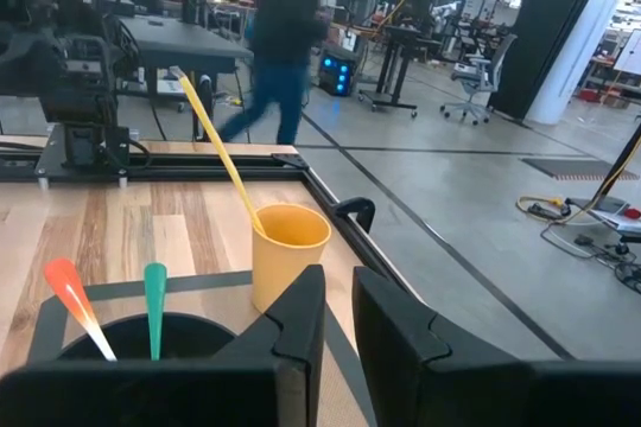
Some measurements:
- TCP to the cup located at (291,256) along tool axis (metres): 0.227
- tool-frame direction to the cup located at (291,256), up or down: down
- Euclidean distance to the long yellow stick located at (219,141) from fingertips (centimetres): 23.5
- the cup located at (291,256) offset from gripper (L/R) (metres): 0.021 left
